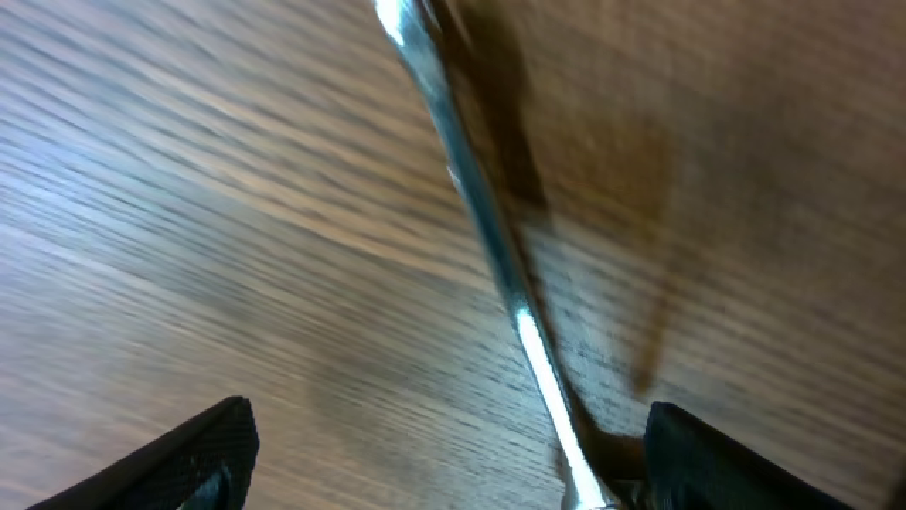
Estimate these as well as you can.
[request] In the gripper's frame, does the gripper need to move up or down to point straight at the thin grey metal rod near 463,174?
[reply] Up
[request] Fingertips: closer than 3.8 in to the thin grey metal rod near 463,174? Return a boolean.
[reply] True
